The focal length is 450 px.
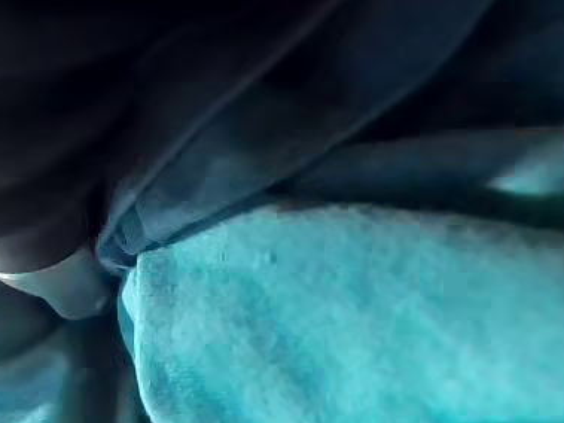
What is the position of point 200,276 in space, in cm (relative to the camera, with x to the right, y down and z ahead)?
(-1.2, 0.9, 6.5)

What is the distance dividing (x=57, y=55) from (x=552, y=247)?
0.194 feet

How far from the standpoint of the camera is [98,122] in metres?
0.059

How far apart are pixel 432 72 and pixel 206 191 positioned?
0.033 meters

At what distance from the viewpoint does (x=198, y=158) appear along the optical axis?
0.203ft

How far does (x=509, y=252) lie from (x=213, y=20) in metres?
0.045

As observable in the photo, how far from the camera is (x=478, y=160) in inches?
2.33

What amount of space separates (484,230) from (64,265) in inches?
2.43

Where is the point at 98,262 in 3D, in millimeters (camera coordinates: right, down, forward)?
(-31, 9, 73)

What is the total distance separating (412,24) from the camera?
6.2 centimetres

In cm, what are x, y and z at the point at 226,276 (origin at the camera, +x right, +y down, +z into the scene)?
(-0.8, 0.9, 6.4)

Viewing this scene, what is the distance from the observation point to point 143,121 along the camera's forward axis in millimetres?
60

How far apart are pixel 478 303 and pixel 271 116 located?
3.5 centimetres

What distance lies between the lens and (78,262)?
72 mm

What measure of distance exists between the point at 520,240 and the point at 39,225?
0.204 ft

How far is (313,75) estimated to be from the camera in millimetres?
65

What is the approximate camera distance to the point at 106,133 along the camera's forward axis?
60 millimetres

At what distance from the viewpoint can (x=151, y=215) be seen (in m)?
0.063
